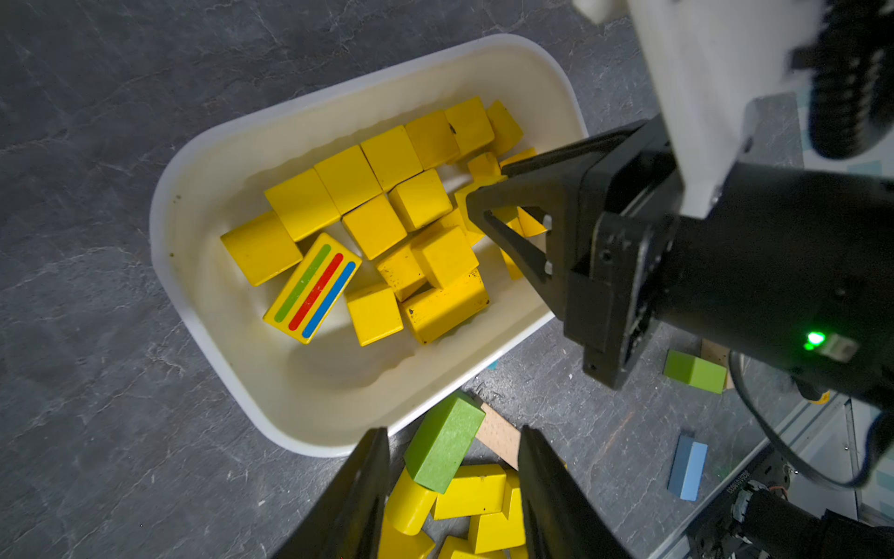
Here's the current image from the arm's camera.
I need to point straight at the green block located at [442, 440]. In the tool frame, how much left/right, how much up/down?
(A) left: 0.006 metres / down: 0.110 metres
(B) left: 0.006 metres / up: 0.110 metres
A
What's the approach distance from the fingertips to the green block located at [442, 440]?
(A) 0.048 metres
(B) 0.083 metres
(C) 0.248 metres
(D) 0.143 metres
B
